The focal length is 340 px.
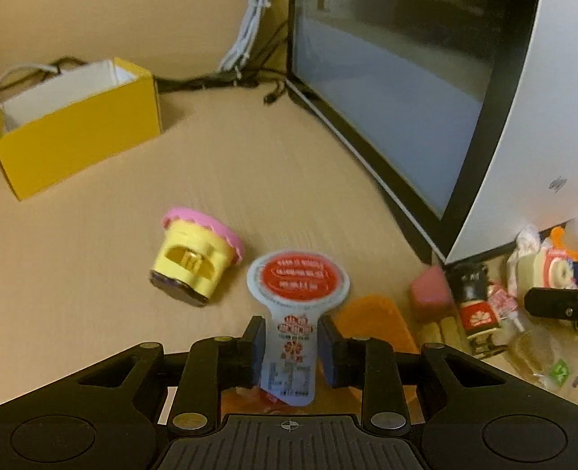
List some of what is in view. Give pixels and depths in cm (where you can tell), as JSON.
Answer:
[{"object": "tan desk", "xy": [62, 269], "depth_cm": 21.8}, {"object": "small sealed cup", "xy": [295, 305]}]

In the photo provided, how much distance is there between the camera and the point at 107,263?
226 mm

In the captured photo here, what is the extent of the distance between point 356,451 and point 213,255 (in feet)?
0.539

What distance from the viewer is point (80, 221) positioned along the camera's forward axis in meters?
0.256

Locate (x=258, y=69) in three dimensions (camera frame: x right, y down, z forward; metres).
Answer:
(-0.047, -0.254, 0.472)

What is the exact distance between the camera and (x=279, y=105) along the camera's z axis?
43.4 cm

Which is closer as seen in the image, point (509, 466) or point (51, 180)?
point (509, 466)

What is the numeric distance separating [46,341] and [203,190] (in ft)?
0.602

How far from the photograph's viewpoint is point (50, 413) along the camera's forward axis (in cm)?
5.0

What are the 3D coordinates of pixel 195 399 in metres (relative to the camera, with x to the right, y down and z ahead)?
(-0.021, 0.037, 0.067)

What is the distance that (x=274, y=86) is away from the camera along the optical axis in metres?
0.485

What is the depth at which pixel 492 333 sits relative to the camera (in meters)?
0.186

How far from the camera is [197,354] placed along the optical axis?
8.7 cm

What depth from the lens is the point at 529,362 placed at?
16.9cm

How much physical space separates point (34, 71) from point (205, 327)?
18.30 inches

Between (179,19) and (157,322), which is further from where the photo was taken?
(179,19)

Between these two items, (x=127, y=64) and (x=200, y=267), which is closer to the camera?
(x=200, y=267)

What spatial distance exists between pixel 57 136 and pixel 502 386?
14.77 inches
